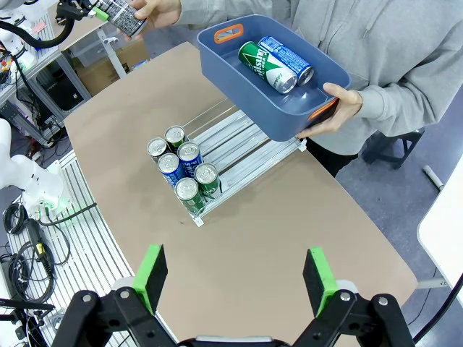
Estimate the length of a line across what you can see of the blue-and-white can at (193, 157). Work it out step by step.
Actual size ≈ 4.5 cm
Edges: (182, 163), (200, 155)
Size in the image = √((200 − 182)² + (163 − 155)²) = 20 px
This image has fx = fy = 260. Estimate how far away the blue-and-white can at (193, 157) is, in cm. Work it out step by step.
Distance from the camera = focal length × actual size / size in the image = 260 × 4.5 / 20 = 58.5 cm
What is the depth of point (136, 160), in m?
0.758
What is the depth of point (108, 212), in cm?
69.8
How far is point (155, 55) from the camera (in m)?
2.157
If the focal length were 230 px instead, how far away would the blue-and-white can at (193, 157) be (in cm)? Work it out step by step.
Distance from the camera = focal length × actual size / size in the image = 230 × 4.5 / 20 = 51.8 cm
